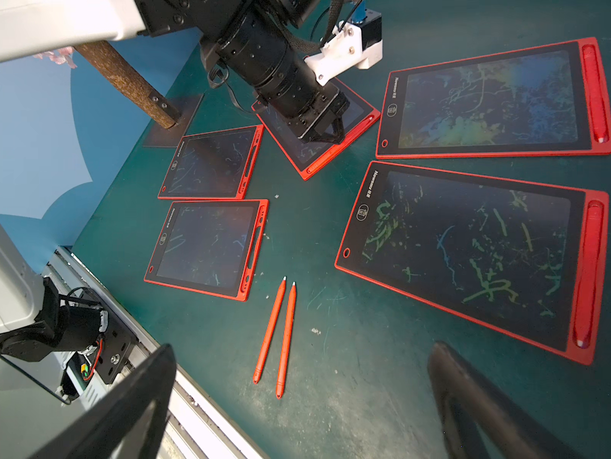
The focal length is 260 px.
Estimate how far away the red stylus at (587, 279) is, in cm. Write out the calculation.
Real size ≈ 12.4 cm
Edge pixels: (580, 347), (597, 201)
Size in the image = √((597 - 580)² + (347 - 201)²) = 147 px
Distance = focal length × real size / size in the image = 260 × 12.4 / 147 = 21.9 cm
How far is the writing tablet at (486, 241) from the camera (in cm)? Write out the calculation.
Real size ≈ 14.5 cm
Edge pixels: (461, 316), (507, 179)
Size in the image = √((507 - 461)² + (316 - 179)²) = 145 px
Distance = focal length × real size / size in the image = 260 × 14.5 / 145 = 26.0 cm
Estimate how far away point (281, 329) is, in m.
0.320
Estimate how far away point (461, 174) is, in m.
0.297
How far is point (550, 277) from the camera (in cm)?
23.1
